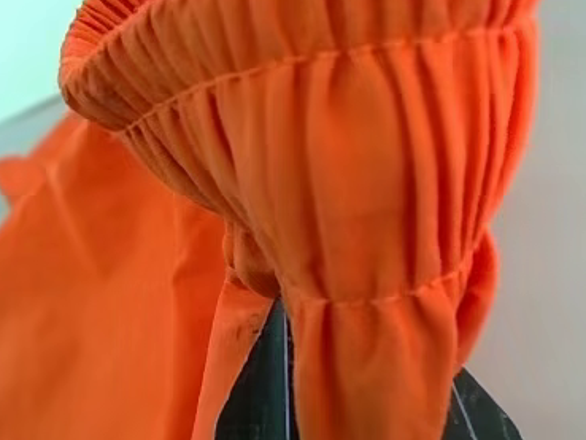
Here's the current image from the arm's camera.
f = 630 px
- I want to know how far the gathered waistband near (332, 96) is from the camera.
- 2.5 inches
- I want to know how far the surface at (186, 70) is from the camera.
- 2.7 inches
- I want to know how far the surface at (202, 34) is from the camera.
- 2.6 inches
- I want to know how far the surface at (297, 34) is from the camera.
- 2.5 inches
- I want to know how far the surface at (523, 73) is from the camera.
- 2.7 inches
